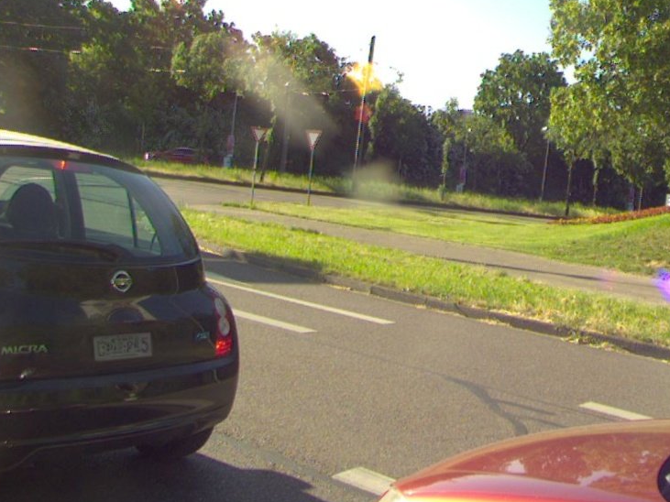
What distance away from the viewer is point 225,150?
77254 millimetres

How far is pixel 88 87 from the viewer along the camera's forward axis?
75.9 metres

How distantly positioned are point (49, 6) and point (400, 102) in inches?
1048

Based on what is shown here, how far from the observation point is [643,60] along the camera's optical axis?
21.4m

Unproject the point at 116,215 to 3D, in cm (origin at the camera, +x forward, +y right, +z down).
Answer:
(425, -95, -16)

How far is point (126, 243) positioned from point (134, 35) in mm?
75660

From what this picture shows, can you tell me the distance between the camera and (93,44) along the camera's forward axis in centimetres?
7498

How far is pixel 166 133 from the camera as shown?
76.9 m

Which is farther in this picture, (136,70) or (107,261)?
(136,70)

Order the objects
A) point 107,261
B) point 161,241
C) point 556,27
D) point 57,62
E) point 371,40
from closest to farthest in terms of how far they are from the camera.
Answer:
point 107,261
point 161,241
point 556,27
point 371,40
point 57,62

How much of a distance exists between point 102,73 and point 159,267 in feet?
244

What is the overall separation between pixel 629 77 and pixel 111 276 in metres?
18.3

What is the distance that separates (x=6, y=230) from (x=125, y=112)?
7347cm

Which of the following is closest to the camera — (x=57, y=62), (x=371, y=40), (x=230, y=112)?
(x=371, y=40)

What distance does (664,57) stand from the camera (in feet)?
60.5

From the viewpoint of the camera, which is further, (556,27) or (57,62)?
(57,62)

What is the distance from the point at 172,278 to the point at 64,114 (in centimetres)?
7253

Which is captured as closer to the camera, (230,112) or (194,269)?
(194,269)

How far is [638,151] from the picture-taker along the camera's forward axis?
3953 cm

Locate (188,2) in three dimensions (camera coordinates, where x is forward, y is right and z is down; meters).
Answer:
(80.01, -12.31, -20.70)

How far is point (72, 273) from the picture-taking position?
389cm

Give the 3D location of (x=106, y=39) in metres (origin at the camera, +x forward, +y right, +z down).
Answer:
(75.11, -17.77, -16.29)

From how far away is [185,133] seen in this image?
76626mm
